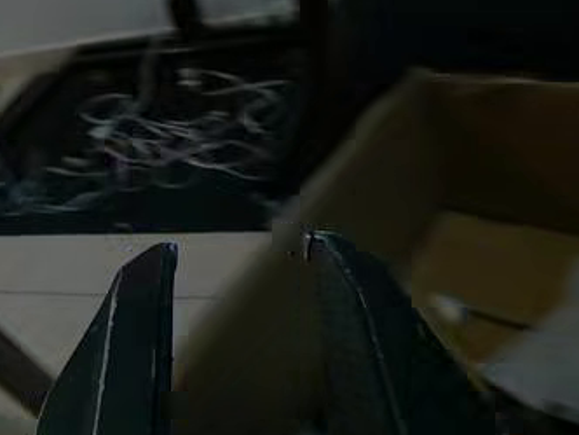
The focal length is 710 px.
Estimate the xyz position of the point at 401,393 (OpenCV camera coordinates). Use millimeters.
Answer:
(11, 18, 78)

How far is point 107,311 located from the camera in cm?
8.8

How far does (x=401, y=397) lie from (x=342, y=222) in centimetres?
51.9

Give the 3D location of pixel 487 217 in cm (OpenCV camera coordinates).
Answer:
(19.2, -0.1, 73.4)

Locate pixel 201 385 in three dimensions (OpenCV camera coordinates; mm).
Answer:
(-59, 111, 474)

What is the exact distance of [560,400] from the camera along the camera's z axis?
51.4 cm

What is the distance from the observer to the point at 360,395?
8.4cm

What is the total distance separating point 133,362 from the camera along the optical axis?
0.078m

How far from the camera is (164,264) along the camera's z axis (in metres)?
0.101

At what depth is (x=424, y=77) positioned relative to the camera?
0.663 m

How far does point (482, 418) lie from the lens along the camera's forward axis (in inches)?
3.12

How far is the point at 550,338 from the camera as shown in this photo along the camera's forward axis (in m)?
0.559

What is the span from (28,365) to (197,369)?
1.179 feet

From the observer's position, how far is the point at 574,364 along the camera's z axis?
52.5cm
